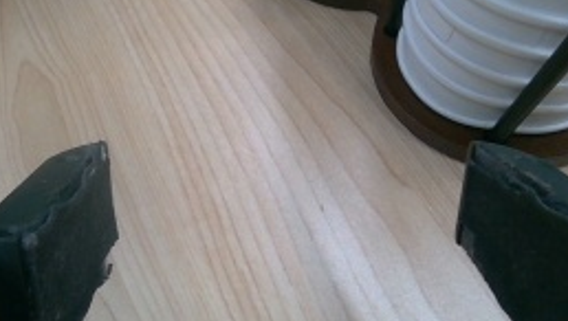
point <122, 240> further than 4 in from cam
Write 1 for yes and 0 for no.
1
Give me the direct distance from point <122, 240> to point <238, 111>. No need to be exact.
3 in.
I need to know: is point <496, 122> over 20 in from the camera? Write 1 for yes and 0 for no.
0
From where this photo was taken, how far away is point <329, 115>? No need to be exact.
8 in.
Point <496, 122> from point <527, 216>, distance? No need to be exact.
4 in.
